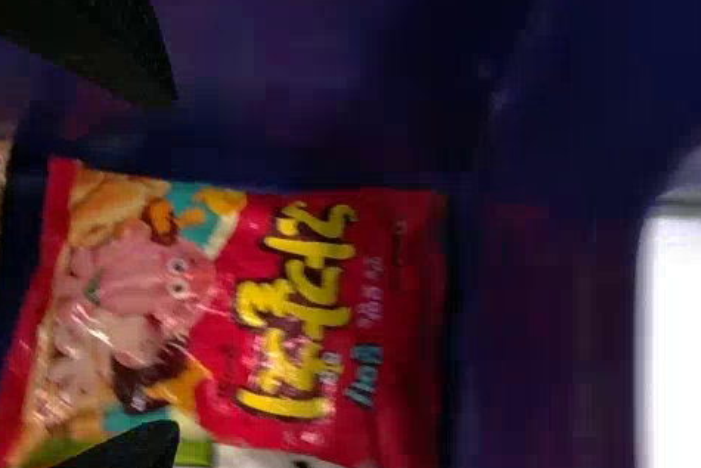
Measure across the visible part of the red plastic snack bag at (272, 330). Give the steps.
Physical size ≈ 22.8 cm
Edge pixels: (20, 314), (439, 342)
Size in pixels = √((439 − 20)² + (342 − 314)²) = 420 px
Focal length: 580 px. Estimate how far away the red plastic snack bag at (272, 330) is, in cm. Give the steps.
Depth = focal length × physical size / size in pixels = 580 × 22.8 / 420 = 31.5 cm
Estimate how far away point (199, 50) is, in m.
0.263
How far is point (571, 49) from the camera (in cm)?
20.4
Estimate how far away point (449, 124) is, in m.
0.310
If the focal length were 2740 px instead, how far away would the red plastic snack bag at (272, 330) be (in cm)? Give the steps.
Depth = focal length × physical size / size in pixels = 2740 × 22.8 / 420 = 148.7 cm
